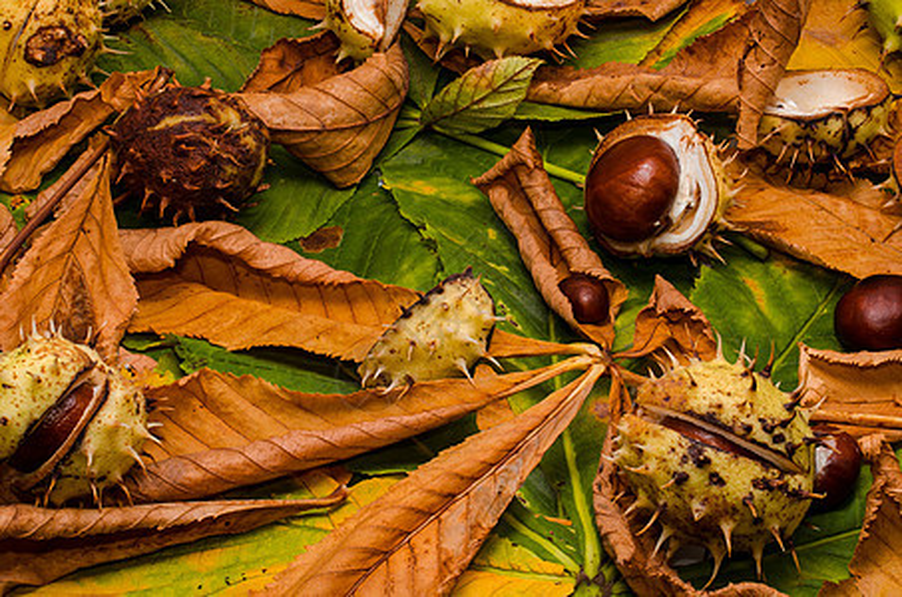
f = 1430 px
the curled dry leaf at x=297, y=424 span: 5.2 inches
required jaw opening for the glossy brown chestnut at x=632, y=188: 1.0 inches
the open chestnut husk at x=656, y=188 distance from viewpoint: 16.4 inches
